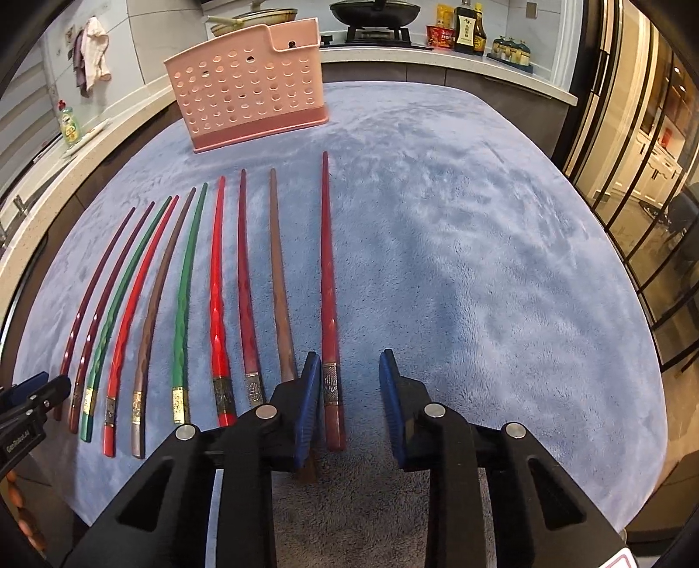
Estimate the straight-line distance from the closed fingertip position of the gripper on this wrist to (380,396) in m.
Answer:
0.021

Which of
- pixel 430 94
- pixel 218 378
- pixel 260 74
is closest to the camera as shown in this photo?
pixel 218 378

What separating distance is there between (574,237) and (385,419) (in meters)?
0.207

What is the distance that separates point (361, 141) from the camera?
247mm

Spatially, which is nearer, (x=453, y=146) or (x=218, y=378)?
(x=218, y=378)

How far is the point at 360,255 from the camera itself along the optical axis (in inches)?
6.36

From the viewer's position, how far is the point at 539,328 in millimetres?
127

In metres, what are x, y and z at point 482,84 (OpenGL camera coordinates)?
(0.408, 0.647, -0.577)

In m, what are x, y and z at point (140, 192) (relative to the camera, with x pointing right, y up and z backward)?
(-0.269, 0.129, -0.249)

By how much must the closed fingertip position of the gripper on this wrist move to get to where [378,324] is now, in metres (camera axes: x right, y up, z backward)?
(0.012, 0.021, -0.007)

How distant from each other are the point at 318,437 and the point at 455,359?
7.3 cm

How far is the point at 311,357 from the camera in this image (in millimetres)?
116

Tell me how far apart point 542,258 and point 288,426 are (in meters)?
0.184

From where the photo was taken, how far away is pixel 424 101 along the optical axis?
1.103 ft

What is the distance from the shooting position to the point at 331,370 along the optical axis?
0.122m

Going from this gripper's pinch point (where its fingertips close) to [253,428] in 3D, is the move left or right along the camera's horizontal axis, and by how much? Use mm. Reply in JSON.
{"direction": "left", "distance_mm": 29}

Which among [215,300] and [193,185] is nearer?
[215,300]

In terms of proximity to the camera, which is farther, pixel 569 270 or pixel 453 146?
pixel 453 146

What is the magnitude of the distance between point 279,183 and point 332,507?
0.748ft

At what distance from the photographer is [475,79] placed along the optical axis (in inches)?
22.29

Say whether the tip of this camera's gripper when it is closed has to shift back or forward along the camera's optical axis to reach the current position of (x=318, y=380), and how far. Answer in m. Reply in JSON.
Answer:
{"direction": "back", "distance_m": 0.018}

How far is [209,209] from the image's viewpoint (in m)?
0.203

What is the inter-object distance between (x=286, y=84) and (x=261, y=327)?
27.4cm

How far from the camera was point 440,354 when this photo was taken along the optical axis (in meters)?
0.124

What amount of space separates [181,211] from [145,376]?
15.8cm

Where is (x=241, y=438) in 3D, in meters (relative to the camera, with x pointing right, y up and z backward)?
(-0.030, -0.040, -0.063)

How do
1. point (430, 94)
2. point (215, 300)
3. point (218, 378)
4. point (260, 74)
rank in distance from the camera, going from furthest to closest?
point (430, 94) → point (260, 74) → point (215, 300) → point (218, 378)
